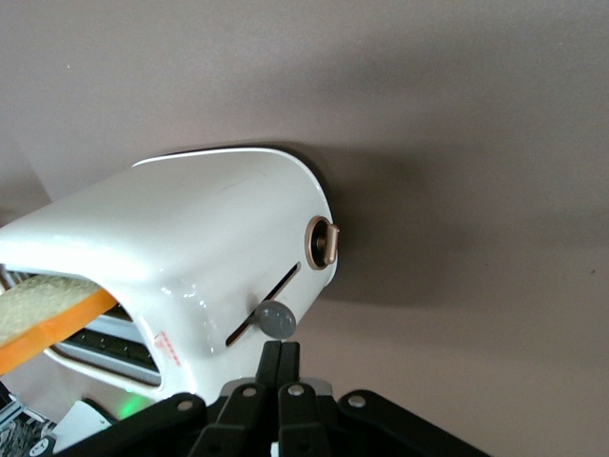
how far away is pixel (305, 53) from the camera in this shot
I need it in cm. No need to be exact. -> 25 centimetres
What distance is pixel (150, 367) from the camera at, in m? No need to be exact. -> 0.23 metres
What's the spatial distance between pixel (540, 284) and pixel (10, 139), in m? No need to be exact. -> 0.60 metres
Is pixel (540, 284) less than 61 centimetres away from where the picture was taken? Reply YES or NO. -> YES
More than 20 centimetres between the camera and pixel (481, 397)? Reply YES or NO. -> YES
